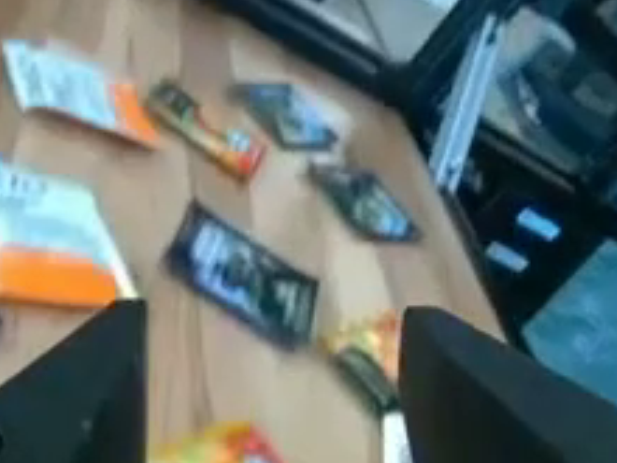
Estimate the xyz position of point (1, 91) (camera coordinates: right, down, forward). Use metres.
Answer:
(-0.149, -0.068, 0.426)

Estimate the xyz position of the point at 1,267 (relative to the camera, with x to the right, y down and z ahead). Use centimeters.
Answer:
(-11.4, 1.3, 32.6)

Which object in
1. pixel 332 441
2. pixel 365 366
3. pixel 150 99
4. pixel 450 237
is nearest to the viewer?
pixel 332 441

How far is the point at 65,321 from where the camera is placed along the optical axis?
1.088ft

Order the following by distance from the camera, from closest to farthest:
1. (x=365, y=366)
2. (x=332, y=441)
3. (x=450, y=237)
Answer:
1. (x=332, y=441)
2. (x=365, y=366)
3. (x=450, y=237)

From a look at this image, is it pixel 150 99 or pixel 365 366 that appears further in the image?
pixel 150 99

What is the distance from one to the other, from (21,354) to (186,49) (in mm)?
361

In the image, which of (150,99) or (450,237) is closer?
(150,99)

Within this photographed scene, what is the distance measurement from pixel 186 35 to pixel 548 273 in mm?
476

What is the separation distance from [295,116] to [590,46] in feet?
1.232

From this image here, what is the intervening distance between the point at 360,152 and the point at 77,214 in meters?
0.324

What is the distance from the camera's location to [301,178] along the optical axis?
56.5 cm

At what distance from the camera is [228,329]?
1.290 ft

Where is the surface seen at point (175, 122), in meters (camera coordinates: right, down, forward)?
(-0.077, -0.062, 0.510)

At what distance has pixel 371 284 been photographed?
1.677ft

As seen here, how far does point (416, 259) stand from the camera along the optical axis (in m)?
0.577

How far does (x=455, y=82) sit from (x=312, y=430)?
47.7cm

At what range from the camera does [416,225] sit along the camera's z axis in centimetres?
62.6

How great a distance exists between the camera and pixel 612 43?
0.853m

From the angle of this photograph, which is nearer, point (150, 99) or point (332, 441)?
point (332, 441)

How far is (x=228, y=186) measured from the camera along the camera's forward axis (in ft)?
1.633

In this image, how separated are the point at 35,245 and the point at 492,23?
51.6cm

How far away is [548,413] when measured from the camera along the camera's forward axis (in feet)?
0.264
